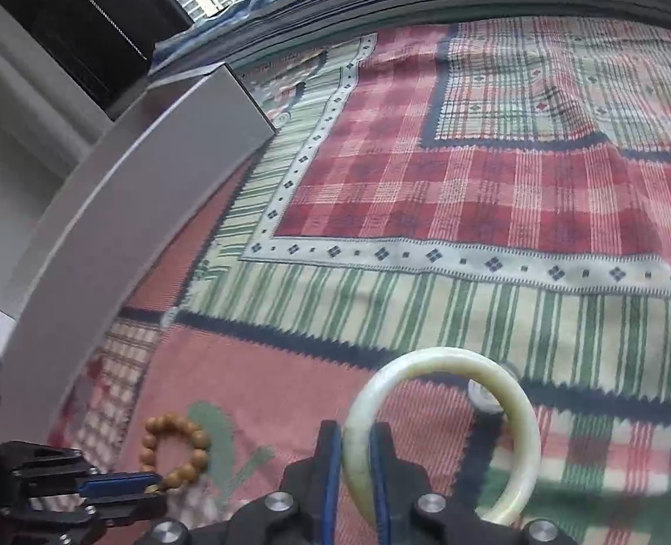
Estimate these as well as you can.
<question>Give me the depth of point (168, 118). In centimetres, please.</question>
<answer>~28.8 centimetres.</answer>
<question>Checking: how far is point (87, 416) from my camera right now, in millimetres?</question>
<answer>~272 millimetres.</answer>
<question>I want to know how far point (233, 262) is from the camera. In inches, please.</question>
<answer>~10.7 inches.</answer>
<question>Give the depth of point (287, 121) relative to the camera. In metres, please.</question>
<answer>~0.375 metres.</answer>
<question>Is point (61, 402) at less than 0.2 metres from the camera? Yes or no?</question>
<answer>No.</answer>
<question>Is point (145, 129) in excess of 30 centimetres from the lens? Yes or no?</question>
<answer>Yes.</answer>
